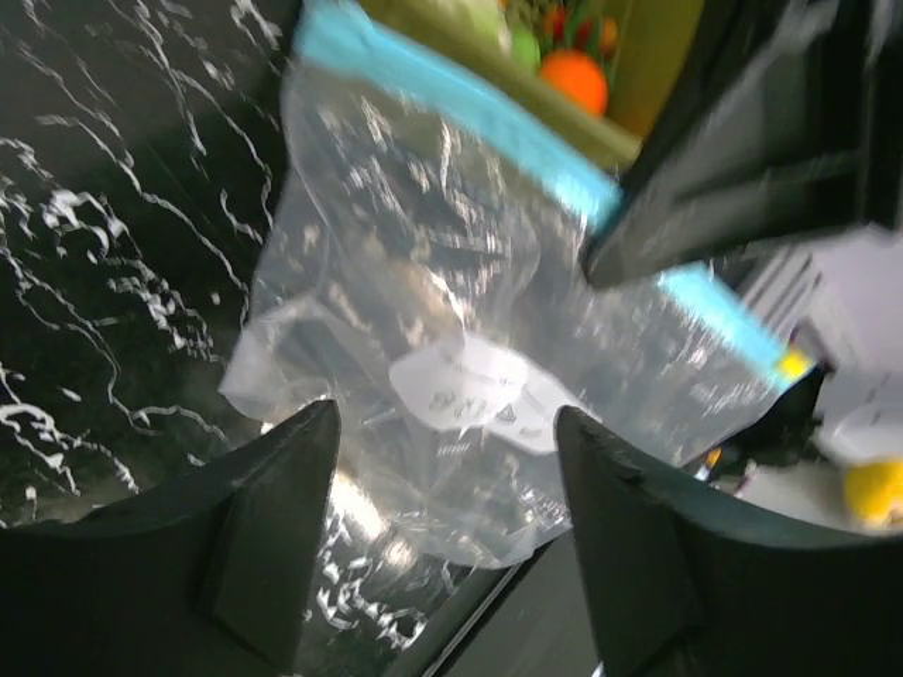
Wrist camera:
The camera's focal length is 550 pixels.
**How much do the fingers need to go left or right to get in line with the white label at x=466, y=381? I need it in m.**
right by 0.006 m

**distance from camera to the white label at x=466, y=381? I need it in m.**
approximately 0.206 m

**Tell me whether the orange fruit at x=569, y=71 is left or right of the end effector.**
right

**How far is it, along the gripper's heading, from the fingertips to the orange fruit at x=569, y=71? I need it in m.**
approximately 0.356 m

